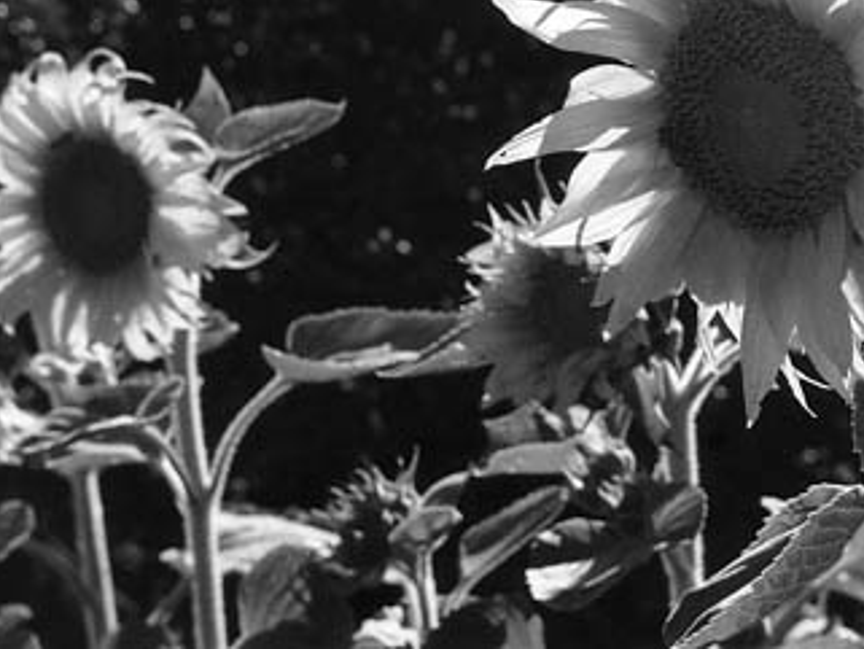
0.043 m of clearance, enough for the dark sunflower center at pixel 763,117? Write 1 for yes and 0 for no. 0
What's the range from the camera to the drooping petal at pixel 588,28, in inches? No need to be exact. Around 51 in.
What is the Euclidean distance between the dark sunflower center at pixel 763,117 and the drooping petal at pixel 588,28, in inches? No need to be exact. Roughly 4 in in a straight line.
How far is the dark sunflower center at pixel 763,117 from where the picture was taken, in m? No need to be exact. Around 1.35 m.
